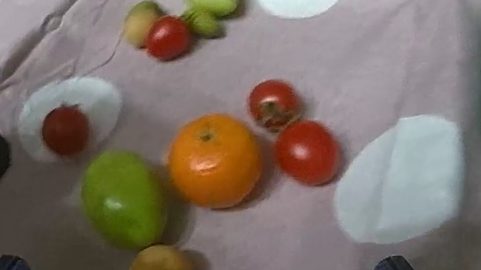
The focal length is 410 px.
Which way does the big green fruit seen at (122, 194) travel if it's shoved inward, toward the photo's middle, left or right?
Answer:
Right.
Poking the big green fruit seen at (122, 194) so it drifts away from the red tomato seen at (306, 149): left or right side, as the camera sees it?
Answer:
Right.
